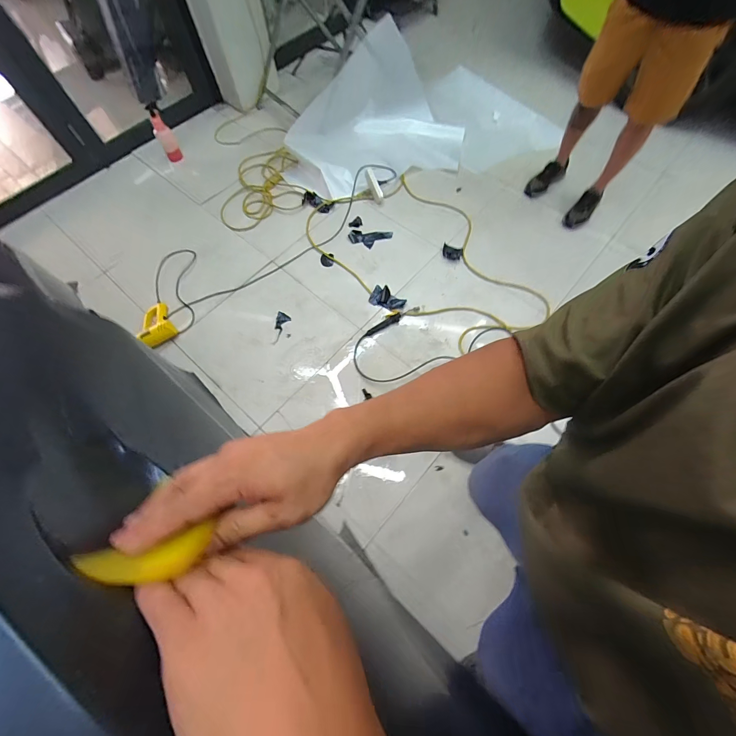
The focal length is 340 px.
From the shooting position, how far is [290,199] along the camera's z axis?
6.229ft

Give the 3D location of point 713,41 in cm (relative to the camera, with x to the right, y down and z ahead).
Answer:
(114.6, -108.5, 112.7)

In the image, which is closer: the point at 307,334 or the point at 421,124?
the point at 307,334

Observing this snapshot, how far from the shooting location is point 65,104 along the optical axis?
1.830m

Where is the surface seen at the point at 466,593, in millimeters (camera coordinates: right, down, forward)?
(325, 747, 1127)

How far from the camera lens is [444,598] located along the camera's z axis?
44.21 inches

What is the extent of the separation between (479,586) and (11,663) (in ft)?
4.178

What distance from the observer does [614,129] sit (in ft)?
5.497

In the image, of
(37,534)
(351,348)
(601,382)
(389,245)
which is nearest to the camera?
(37,534)

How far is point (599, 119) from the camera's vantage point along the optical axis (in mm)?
1668

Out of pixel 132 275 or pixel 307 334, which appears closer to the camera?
pixel 307 334

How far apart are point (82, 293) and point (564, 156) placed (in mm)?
2646

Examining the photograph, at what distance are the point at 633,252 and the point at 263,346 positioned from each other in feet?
6.350

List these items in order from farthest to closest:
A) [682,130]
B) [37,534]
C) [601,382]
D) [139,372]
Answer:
1. [682,130]
2. [139,372]
3. [601,382]
4. [37,534]

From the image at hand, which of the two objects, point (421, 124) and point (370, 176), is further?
point (421, 124)

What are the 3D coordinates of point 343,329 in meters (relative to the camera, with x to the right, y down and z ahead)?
(-0.114, -0.178, 1.559)

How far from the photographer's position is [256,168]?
2.065 meters

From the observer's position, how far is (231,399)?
4.666 ft

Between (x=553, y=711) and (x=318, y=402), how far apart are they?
1075 millimetres

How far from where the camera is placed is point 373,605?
0.619 m

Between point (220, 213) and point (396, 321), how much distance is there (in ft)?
4.126

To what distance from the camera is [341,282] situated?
1659 millimetres

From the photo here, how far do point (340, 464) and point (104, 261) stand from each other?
2.201 meters
